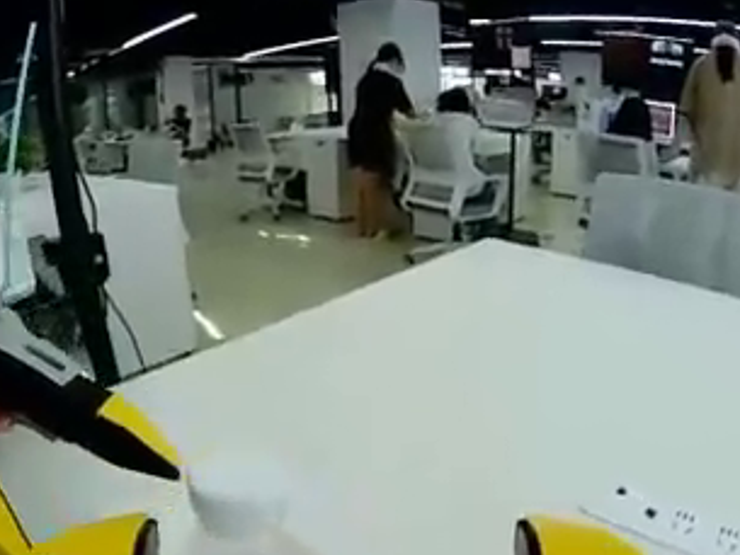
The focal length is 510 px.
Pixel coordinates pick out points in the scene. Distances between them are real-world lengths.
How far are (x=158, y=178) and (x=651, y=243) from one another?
7.725 feet

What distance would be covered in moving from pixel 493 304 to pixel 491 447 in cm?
33.5

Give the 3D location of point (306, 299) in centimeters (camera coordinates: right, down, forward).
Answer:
(-34.8, 12.0, 283.1)

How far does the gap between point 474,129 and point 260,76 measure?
3.168m

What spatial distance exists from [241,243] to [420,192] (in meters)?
1.584

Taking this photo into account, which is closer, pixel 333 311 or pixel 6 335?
pixel 6 335

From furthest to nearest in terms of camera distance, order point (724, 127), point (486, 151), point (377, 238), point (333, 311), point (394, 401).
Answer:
1. point (377, 238)
2. point (486, 151)
3. point (724, 127)
4. point (333, 311)
5. point (394, 401)

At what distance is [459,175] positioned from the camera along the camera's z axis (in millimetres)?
2905

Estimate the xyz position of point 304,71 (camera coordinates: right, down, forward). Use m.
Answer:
(-0.700, -2.322, 5.400)

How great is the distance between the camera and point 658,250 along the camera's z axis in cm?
91.4

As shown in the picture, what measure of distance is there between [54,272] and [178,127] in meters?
5.035

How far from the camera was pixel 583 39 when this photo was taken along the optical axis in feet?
16.550

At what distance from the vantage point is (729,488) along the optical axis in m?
0.334

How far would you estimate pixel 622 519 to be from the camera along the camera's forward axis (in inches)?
12.85

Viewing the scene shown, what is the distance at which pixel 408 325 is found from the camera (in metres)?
0.671

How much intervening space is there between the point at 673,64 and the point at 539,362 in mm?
3033

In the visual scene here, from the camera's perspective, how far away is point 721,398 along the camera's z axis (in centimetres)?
46.0

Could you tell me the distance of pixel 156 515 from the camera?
34.1 cm

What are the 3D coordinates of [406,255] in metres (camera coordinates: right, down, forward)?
(0.252, -0.151, 3.528)

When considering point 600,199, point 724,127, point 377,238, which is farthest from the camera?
point 377,238

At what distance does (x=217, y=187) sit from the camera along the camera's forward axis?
4.850 m

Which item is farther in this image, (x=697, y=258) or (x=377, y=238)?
(x=377, y=238)
